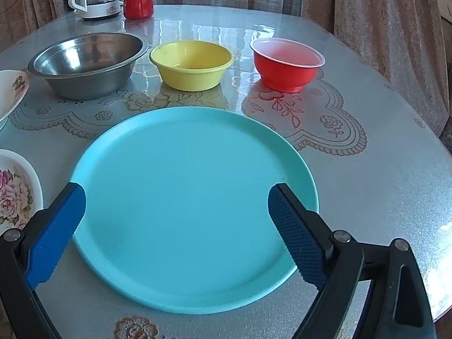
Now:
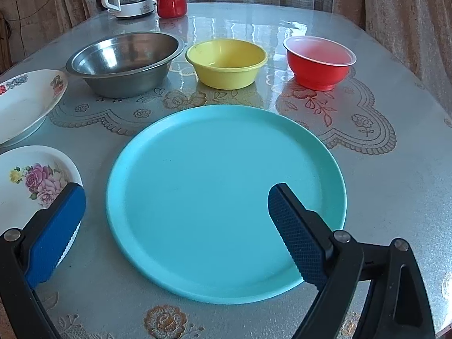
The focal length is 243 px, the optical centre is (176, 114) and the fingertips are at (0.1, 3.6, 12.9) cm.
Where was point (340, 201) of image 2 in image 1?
[311, 202]
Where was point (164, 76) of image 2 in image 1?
[127, 78]
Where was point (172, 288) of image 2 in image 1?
[140, 299]
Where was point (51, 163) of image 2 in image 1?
[11, 168]
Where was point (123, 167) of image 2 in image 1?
[84, 171]
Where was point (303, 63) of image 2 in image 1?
[271, 64]
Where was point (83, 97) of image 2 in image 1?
[45, 99]
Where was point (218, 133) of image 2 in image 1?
[182, 135]
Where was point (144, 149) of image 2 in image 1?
[106, 152]
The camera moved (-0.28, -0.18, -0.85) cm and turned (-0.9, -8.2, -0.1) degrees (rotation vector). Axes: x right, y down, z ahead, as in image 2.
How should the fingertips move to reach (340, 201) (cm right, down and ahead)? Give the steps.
In image 1: (311, 202)
Lens distortion: too large to triangulate
Depth by eye ≈ 15.3 cm
Right of the camera ≈ 13.2 cm
Down from the camera ≈ 6.9 cm
From the fingertips = (right, down, depth) − fingertips = (13.2, 6.9, 15.3) − (0.1, 3.6, 12.9) = (13.1, 3.3, 2.4) cm
Between the fingers? no
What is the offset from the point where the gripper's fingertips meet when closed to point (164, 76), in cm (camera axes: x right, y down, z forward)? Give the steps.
In image 1: (127, 78)
Lens distortion: small
With the camera's turn undone = (127, 78) rotated by (0.9, 8.2, 0.1) degrees = (162, 75)
Shift in x = 162 − 164 = -2 px, too small to triangulate
Depth by eye ≈ 33.7 cm
Right of the camera = (x − centre x) × depth ÷ focal length = (164 − 176) × 33.7 ÷ 243 = -1.7 cm
Down from the camera = (y − centre y) × depth ÷ focal length = (76 − 114) × 33.7 ÷ 243 = -5.3 cm
From the fingertips = (right, down, depth) − fingertips = (-1.7, -5.3, 33.7) − (0.1, 3.6, 12.9) = (-1.8, -8.9, 20.8) cm
Between the fingers? no
